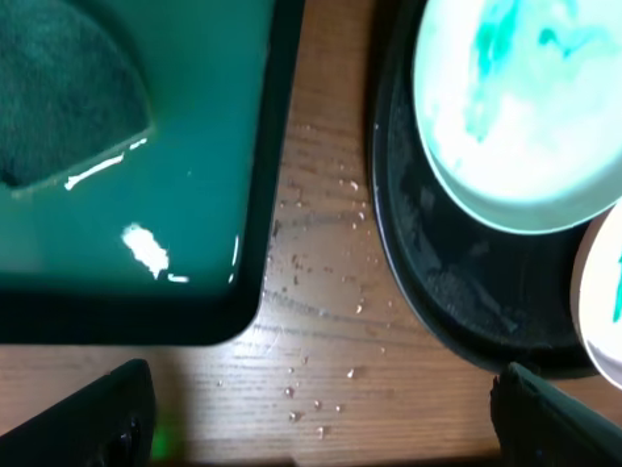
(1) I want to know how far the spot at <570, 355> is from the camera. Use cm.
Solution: 31.0 centimetres
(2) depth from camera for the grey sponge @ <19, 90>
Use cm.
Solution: 16.7 centimetres
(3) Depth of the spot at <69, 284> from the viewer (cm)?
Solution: 22.1 centimetres
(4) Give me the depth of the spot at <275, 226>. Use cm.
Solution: 23.5 centimetres
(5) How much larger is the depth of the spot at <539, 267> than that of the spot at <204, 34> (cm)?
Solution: 8.6 centimetres
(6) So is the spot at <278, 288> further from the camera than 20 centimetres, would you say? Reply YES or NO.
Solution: YES
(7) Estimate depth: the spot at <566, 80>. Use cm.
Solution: 23.5 centimetres
